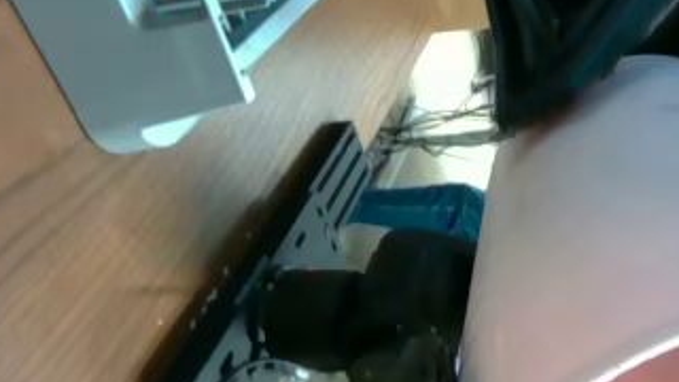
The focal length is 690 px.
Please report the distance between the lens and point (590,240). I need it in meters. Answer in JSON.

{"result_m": 0.072}

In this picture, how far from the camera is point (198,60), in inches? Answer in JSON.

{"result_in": 13.0}

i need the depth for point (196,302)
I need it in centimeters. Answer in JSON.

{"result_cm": 46.1}

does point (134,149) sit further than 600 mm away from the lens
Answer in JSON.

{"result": false}

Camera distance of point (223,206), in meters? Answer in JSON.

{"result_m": 0.486}

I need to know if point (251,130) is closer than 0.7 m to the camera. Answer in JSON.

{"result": true}

